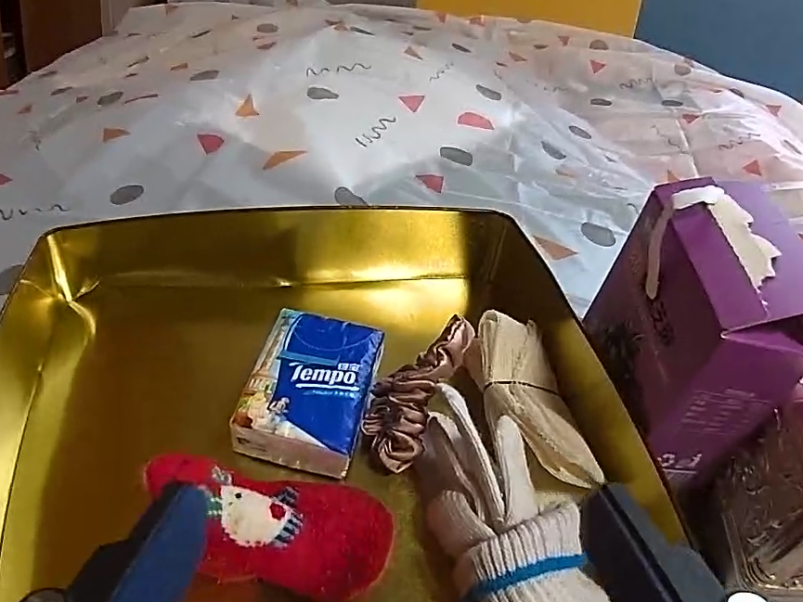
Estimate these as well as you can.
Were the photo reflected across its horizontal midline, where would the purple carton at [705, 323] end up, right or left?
right
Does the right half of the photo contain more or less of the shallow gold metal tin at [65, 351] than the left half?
less
